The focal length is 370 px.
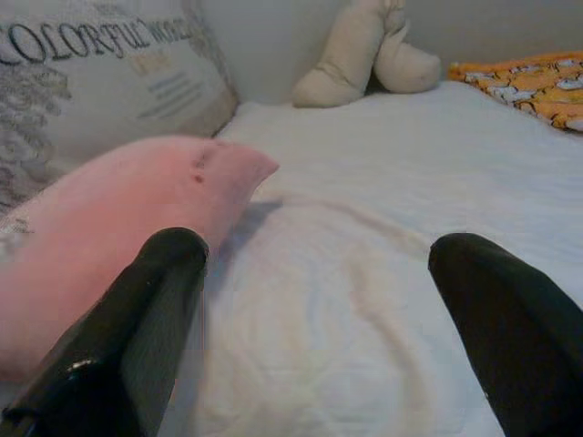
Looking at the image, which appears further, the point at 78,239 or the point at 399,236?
the point at 399,236

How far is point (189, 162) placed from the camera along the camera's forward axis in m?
0.43

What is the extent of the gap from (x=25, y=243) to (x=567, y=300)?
1.212ft

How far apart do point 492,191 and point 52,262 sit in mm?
557

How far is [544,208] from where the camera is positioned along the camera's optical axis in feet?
1.62

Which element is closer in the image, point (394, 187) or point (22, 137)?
point (22, 137)

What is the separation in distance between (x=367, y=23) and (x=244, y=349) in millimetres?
1093

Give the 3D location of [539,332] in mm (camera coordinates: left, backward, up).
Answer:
(-42, -64, -20)

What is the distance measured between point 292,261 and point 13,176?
1.161ft

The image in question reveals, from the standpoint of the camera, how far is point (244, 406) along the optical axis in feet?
1.05

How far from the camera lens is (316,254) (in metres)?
0.47

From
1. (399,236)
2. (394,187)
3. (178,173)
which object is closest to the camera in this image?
(178,173)

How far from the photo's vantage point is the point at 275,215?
1.889ft

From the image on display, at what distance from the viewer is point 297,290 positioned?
409 millimetres

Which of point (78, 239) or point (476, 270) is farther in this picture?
point (78, 239)

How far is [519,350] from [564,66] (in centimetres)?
139.9

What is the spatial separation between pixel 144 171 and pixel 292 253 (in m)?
0.20

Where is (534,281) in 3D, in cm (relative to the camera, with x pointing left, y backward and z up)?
(-4.7, -7.2, -1.3)

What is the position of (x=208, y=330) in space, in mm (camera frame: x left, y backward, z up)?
(87, -374, -113)

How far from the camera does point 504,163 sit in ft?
2.09

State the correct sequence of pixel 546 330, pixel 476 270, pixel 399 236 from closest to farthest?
pixel 546 330 → pixel 476 270 → pixel 399 236

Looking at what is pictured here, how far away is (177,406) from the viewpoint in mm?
327

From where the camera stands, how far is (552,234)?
441 millimetres
